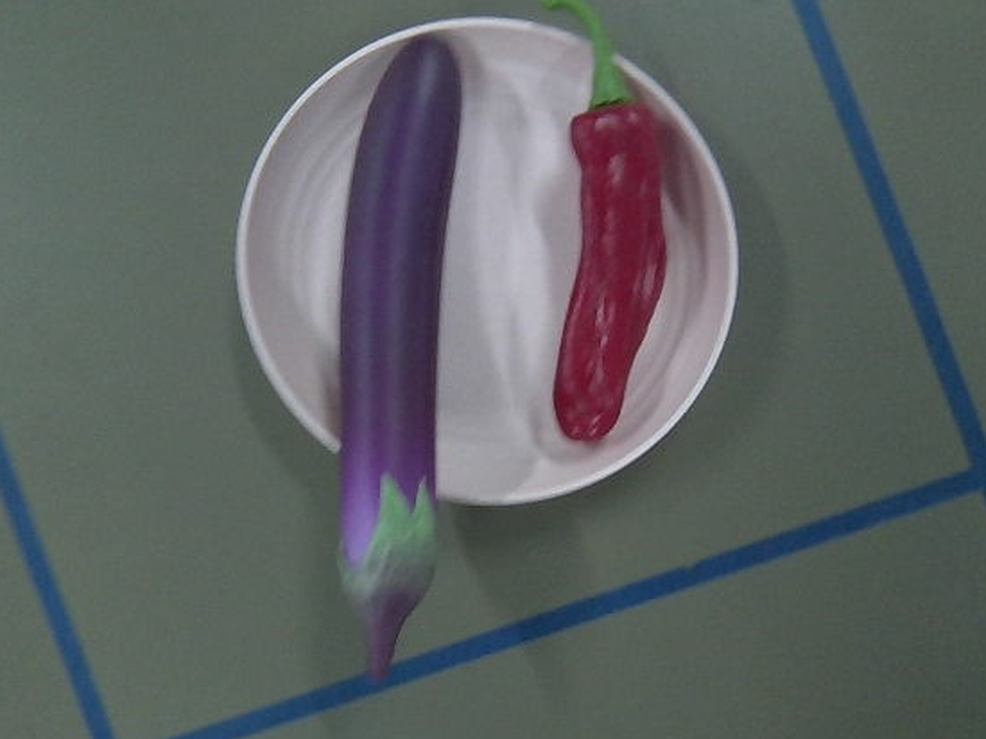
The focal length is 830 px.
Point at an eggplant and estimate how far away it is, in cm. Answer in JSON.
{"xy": [409, 139], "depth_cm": 32.6}
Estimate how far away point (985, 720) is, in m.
0.354
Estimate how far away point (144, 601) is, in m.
0.362
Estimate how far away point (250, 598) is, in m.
0.361
